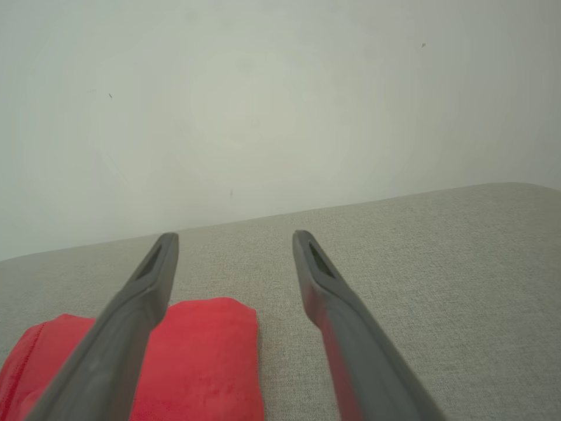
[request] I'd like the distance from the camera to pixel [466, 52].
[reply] 522 mm
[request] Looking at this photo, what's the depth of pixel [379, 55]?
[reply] 524 mm
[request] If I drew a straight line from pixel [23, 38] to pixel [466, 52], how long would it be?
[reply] 806 mm
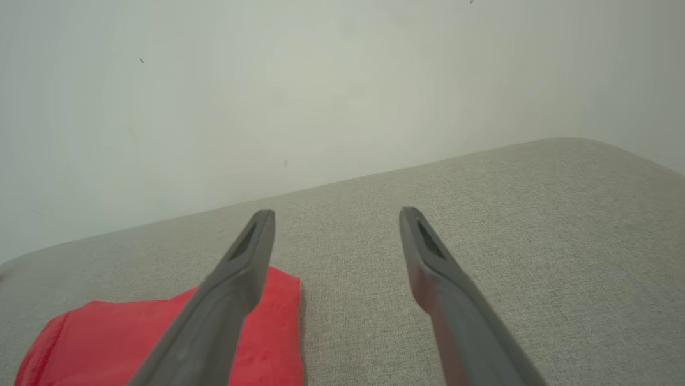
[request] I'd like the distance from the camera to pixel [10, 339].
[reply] 303 mm
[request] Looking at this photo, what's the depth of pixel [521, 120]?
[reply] 585 mm
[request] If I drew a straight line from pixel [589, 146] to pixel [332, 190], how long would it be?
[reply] 353 mm
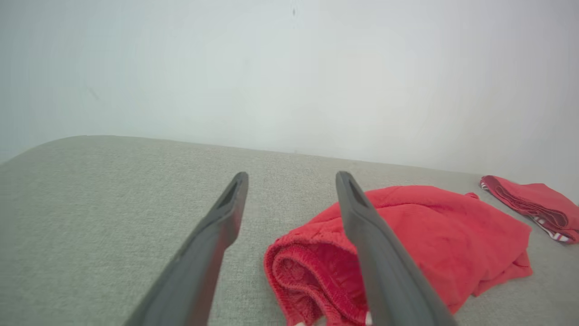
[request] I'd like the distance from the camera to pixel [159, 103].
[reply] 491 mm
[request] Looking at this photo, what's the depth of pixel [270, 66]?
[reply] 482 mm
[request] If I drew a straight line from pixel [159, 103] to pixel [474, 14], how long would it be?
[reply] 747 mm
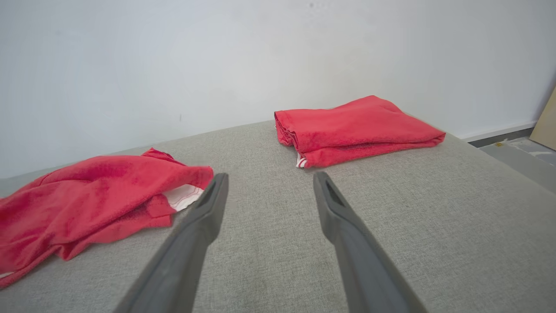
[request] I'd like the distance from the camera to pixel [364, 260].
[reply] 69 mm
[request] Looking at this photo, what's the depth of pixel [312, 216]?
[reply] 211 mm
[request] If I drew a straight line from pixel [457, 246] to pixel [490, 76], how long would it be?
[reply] 790 mm
